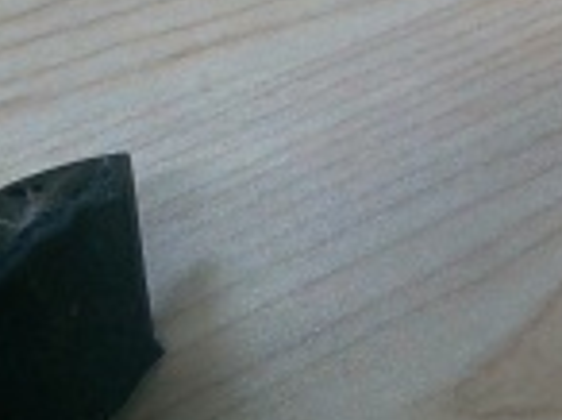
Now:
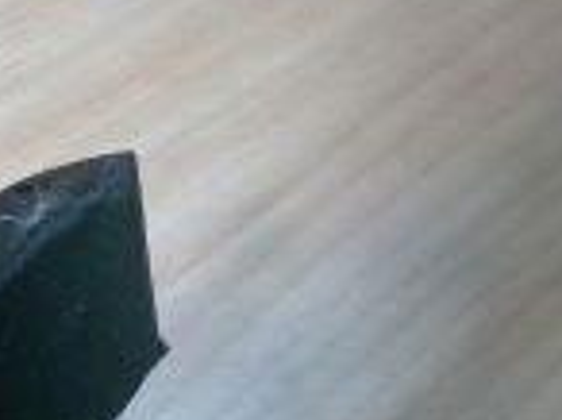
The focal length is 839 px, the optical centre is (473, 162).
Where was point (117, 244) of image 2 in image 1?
on the gripper
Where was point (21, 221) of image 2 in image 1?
on the gripper
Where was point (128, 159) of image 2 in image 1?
on the gripper
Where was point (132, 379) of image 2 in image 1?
on the gripper
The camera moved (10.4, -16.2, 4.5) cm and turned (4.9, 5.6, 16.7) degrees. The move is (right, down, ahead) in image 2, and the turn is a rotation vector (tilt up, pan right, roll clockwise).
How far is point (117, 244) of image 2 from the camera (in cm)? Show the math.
Match in image 1: it moves with the camera, so can't triangulate
Depth ≈ 8.0 cm
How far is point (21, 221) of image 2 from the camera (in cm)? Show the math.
Match in image 1: it moves with the camera, so can't triangulate
Depth ≈ 7.2 cm
